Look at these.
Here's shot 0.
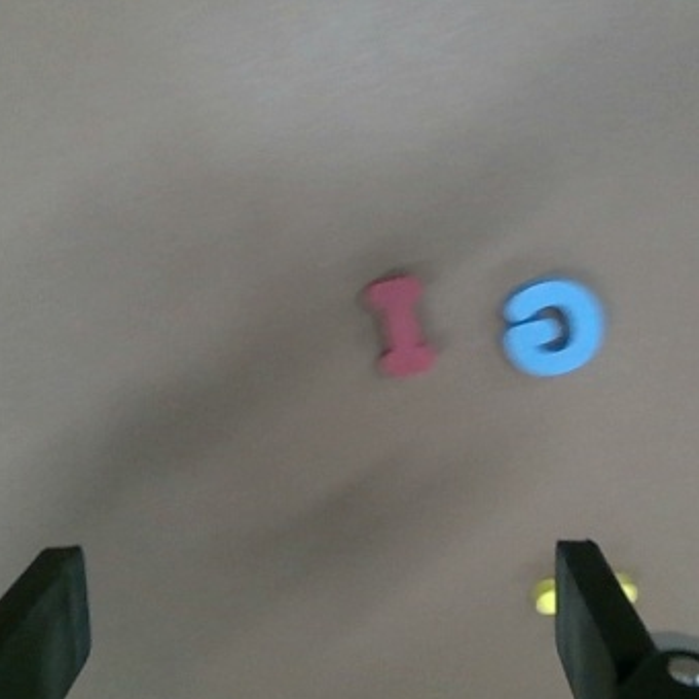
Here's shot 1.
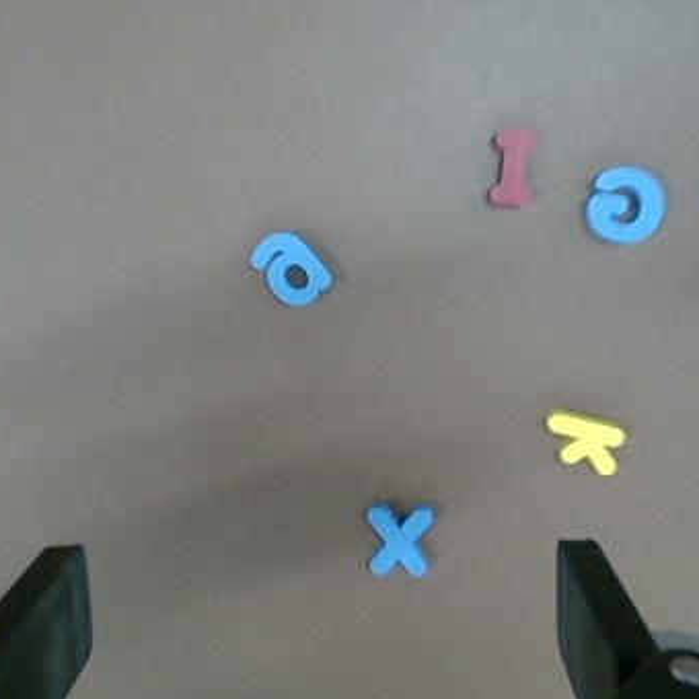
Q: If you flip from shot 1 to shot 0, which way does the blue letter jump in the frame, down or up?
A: Down.
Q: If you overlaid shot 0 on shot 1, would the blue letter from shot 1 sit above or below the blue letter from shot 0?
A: Above.
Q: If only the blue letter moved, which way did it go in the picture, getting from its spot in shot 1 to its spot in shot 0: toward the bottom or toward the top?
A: Toward the bottom.
